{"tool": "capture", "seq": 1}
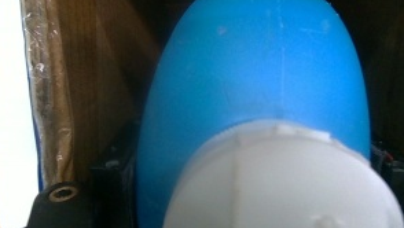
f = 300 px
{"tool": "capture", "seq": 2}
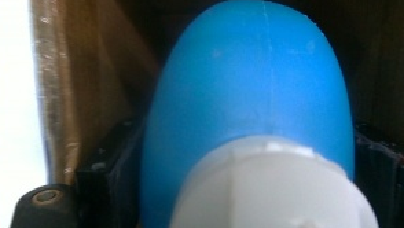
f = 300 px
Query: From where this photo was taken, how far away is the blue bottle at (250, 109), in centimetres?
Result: approximately 6.9cm
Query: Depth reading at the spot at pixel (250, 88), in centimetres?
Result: approximately 7.0cm
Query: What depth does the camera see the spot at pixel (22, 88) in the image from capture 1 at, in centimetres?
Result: approximately 23.8cm
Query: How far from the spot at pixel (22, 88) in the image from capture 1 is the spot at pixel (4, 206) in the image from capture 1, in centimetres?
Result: approximately 10.2cm
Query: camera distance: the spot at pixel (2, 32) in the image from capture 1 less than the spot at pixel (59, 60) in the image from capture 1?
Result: no
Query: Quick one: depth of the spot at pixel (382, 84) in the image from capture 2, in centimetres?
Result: approximately 8.4cm
